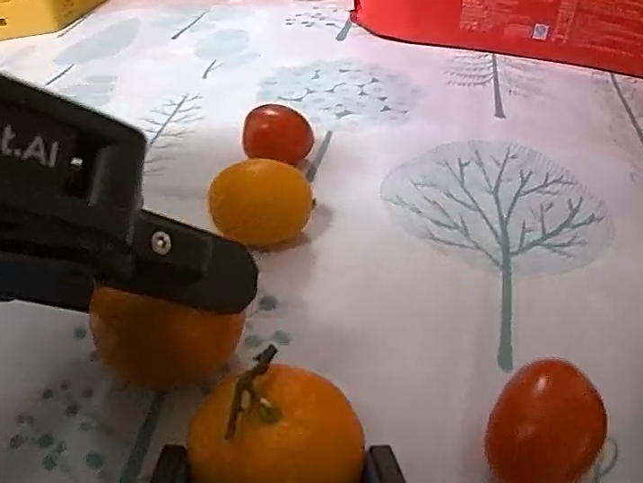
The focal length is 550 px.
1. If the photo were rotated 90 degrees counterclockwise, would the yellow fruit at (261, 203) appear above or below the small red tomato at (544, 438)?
below
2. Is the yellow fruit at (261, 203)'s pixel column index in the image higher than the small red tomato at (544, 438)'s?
no
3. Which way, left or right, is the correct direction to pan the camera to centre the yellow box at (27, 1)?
left
